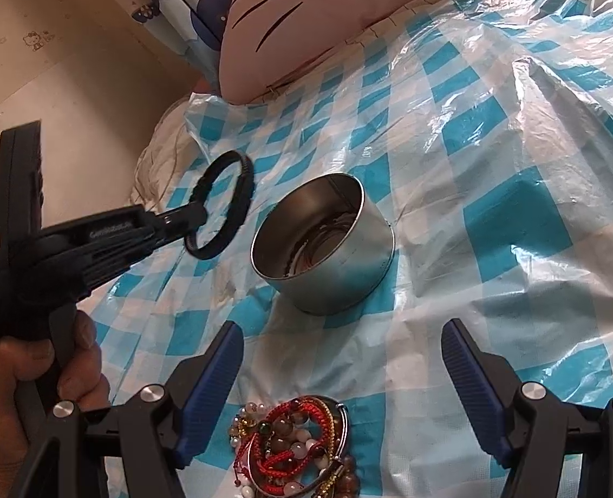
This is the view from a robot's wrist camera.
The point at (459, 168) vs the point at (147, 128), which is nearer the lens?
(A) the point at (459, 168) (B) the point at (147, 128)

(A) the point at (459, 168)

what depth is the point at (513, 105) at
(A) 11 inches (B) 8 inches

(B) 8 inches

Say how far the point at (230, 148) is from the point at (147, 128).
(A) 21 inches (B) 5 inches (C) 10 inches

(A) 21 inches

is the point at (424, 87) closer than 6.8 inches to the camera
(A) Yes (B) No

(B) No

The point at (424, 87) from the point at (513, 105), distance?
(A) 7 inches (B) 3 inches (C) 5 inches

(A) 7 inches

